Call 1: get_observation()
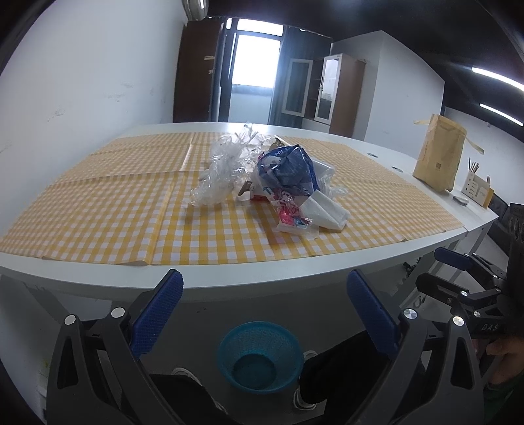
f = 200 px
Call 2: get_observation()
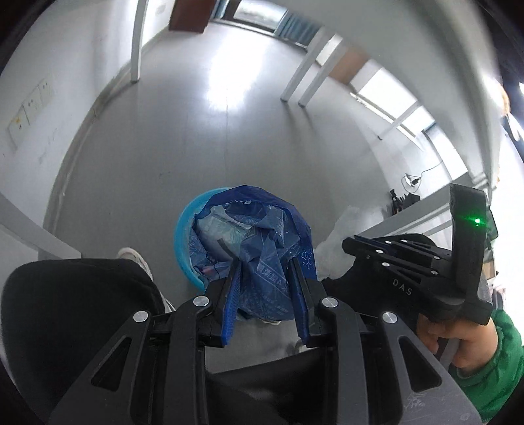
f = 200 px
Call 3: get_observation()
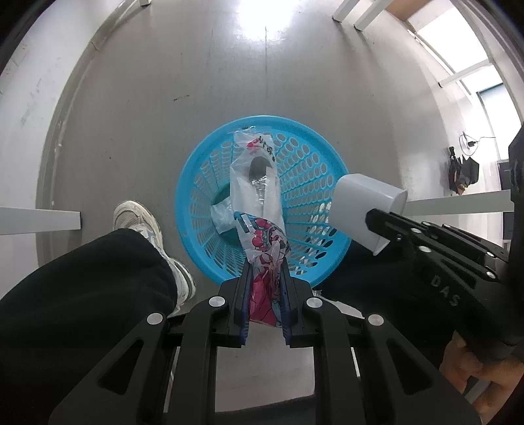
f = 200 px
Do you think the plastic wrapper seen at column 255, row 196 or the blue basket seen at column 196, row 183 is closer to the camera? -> plastic wrapper
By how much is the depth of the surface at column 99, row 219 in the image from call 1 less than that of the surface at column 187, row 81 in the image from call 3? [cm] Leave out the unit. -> 24.1
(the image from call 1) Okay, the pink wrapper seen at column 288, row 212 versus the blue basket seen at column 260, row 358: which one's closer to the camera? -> pink wrapper
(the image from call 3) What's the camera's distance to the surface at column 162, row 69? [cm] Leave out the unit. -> 45.0
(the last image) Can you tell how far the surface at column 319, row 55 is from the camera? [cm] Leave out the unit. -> 59.3
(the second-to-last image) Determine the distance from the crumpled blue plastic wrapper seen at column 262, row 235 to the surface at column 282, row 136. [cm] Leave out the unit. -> 103.0
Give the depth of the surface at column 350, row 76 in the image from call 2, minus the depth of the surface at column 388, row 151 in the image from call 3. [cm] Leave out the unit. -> 132.5
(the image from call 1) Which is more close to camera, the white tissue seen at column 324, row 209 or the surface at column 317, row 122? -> white tissue seen at column 324, row 209
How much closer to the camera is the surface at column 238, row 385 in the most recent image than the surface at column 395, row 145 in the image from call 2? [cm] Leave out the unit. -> 142.9
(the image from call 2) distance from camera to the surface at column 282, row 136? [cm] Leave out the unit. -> 104.2
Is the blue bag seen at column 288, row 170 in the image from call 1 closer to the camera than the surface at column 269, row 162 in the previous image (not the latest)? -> yes
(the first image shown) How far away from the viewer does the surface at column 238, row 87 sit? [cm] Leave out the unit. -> 316.0
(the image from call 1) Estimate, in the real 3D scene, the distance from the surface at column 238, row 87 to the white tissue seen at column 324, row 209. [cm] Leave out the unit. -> 378.8
